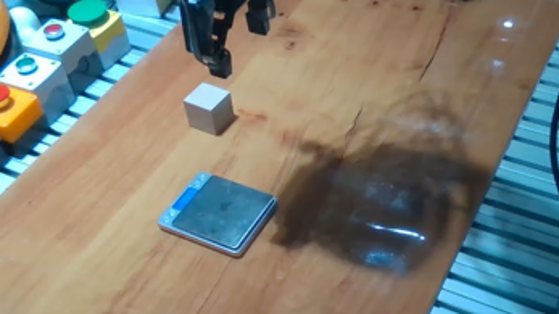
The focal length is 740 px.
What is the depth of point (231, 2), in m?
0.77
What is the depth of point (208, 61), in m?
0.80
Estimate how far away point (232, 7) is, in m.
0.77
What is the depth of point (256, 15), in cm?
85.6
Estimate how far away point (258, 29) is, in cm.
87.1
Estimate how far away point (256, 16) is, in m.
0.86
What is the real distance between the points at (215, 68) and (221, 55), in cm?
1.7
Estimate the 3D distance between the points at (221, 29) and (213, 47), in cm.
2.1
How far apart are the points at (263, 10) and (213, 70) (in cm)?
9.8
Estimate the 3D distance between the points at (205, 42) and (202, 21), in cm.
2.4
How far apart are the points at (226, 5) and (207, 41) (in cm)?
4.6
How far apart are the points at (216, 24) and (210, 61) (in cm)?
4.2
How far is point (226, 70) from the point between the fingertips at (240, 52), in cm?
4.9
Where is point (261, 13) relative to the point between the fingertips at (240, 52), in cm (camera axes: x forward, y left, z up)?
0.3, -2.4, 4.5
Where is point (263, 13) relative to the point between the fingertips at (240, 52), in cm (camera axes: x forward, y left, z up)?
0.1, -2.6, 4.5
